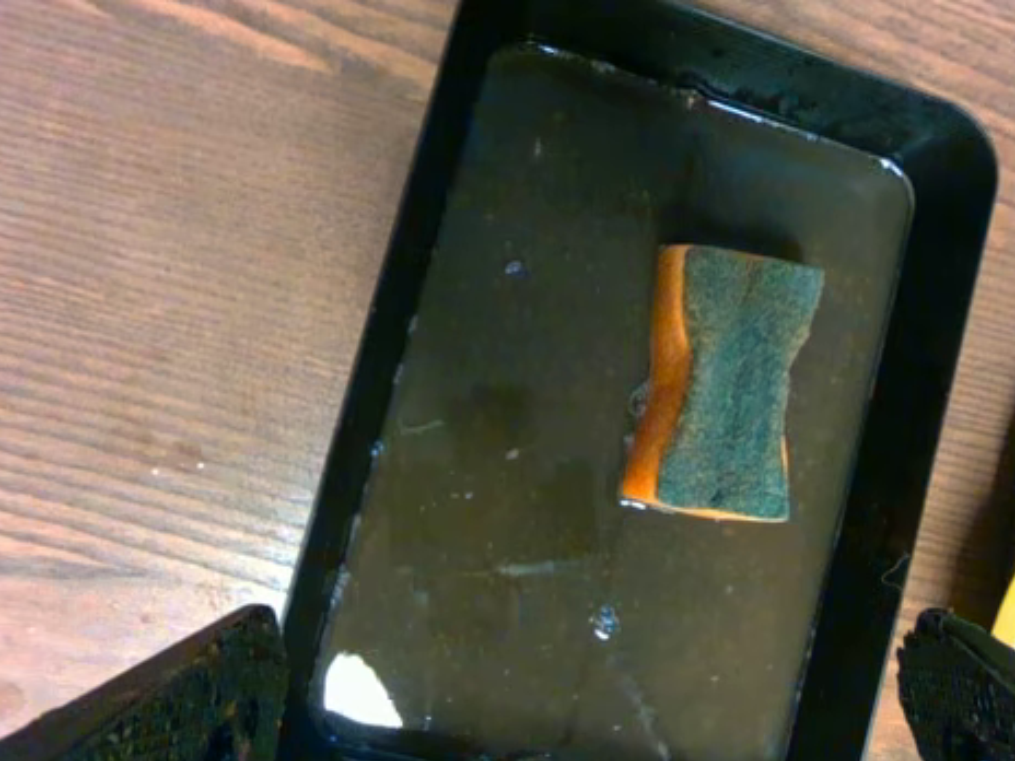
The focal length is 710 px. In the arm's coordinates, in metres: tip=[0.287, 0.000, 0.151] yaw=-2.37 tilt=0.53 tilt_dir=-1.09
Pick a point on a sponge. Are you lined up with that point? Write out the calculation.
Sponge: at (722, 383)
Going straight down, the gripper lands at: (516, 511)
Gap right in the picture ≈ 0.064 m
Gap up in the picture ≈ 0.045 m
Picture right, in the arm's axes = (cos(yaw), sin(yaw)) = (cos(-2.37), sin(-2.37)) = (-0.717, -0.697)
Picture up, in the arm's axes = (-sin(yaw), cos(yaw)) = (0.697, -0.717)
Move = gap right · picture right + gap up · picture up = 0.064 · (-0.717, -0.697) + 0.045 · (0.697, -0.717) = (-0.015, -0.077) m
Goal = tip + move = (0.287, 0.000) + (-0.015, -0.077) = (0.272, -0.077) m
Distance to move = √((-0.015)² + (-0.077)²) = 0.078 m
Lined up (within 0.02 m)? 0.078 ≥ 0.02, so no
